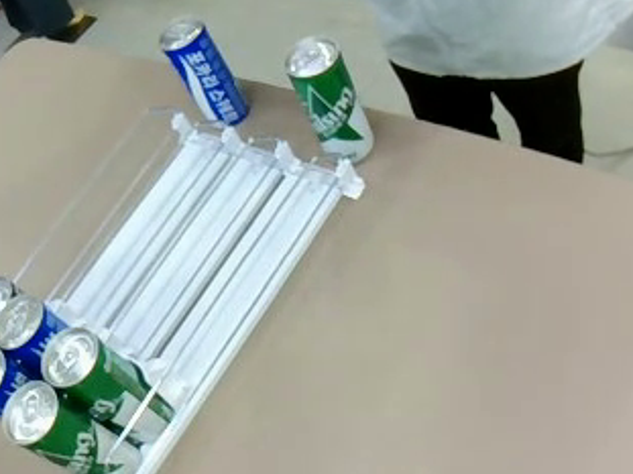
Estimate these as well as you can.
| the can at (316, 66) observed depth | 62.9 cm |
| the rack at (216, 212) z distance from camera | 75.7 cm |
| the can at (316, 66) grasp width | 4.7 cm |
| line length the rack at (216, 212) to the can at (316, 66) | 19.6 cm |
